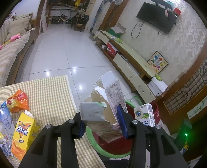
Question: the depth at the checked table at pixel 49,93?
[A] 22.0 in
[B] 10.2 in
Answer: [B]

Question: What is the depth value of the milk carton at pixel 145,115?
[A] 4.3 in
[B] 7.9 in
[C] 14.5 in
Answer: [B]

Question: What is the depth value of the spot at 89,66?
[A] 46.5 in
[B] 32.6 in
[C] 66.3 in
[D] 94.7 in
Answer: [A]

